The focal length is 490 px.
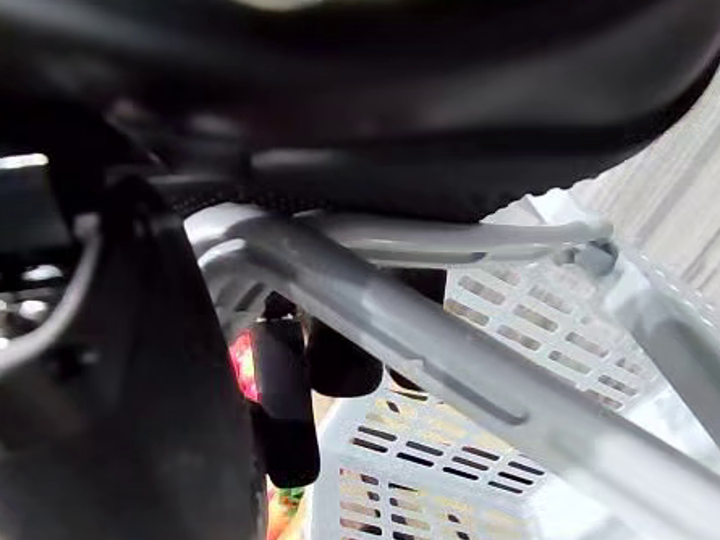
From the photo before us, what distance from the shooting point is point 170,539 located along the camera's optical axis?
5.9 cm

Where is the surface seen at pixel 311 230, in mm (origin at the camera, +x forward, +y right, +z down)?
(82, -8, -7)

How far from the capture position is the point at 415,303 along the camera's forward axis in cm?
8.2

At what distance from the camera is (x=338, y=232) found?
0.09 m

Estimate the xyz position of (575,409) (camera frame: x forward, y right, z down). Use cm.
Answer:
(8.2, 3.6, 2.3)

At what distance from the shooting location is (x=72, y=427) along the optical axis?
0.04 m

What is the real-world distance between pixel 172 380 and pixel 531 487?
14.35 inches

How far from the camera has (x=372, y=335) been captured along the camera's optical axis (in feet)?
0.27

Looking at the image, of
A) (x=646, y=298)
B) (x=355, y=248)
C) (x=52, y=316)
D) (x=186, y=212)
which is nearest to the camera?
(x=52, y=316)

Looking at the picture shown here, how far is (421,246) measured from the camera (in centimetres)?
9.3

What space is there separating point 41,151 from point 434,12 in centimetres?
3.7

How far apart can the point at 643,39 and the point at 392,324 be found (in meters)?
0.05

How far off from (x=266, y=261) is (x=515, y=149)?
1.64 inches

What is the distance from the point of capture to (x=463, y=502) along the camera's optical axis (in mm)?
335

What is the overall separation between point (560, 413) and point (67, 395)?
0.236ft

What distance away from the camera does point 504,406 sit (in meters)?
0.08

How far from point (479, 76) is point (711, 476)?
0.08 metres

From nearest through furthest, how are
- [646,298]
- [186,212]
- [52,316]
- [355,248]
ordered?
[52,316], [186,212], [355,248], [646,298]

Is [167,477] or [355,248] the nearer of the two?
[167,477]

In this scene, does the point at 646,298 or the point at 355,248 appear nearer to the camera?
the point at 355,248

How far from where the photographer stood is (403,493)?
12.49 inches

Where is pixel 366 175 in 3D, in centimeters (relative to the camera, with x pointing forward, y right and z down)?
(6.0, 0.1, -1.1)

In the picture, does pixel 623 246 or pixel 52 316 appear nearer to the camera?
pixel 52 316
